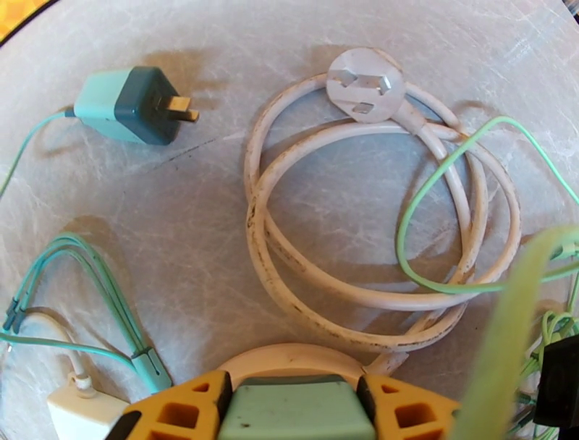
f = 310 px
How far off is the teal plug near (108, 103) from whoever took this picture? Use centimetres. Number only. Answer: 10.2
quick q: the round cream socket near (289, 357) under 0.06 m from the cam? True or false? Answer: false
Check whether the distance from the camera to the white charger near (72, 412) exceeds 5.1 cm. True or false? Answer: true
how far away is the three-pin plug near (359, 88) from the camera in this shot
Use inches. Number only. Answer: 4.5
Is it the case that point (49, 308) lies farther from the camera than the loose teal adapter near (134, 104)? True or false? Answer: true
